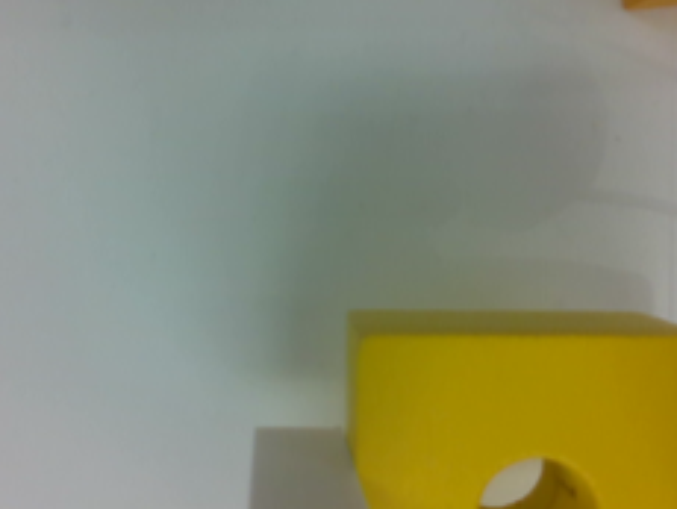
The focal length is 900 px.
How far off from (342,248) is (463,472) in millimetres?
57

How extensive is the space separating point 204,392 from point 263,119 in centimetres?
5.3

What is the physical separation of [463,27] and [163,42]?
5.6 cm

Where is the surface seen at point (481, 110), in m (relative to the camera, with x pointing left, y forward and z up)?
(-0.027, 0.170, 0.027)

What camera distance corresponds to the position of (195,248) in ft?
0.553

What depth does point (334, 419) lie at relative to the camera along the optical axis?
174mm

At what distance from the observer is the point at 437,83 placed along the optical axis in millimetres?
169

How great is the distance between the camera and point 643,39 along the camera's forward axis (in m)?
0.171

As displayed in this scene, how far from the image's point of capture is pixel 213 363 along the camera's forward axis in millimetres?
171

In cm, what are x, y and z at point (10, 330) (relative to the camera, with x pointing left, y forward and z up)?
(6.1, 16.8, -1.4)

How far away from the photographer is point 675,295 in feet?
0.578

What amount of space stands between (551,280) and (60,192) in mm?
94

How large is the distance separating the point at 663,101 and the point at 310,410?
0.290ft

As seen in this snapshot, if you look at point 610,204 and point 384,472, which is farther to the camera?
point 610,204

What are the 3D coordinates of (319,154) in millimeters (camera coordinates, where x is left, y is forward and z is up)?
(4, 168, 19)

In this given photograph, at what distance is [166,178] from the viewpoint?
167mm

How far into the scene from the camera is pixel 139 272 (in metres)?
0.168

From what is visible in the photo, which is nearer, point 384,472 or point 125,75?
point 384,472

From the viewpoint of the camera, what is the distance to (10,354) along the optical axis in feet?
0.552

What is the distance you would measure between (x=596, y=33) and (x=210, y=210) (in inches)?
3.11

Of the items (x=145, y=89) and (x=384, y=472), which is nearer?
(x=384, y=472)
